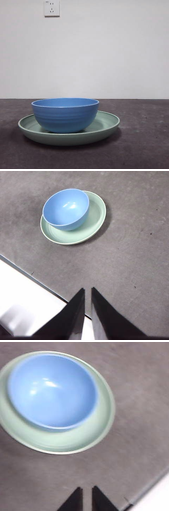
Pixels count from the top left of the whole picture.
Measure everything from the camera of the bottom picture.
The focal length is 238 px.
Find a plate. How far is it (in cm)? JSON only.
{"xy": [72, 440], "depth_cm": 39.9}
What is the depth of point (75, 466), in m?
0.39
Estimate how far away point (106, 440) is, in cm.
42.1
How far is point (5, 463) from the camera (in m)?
0.36
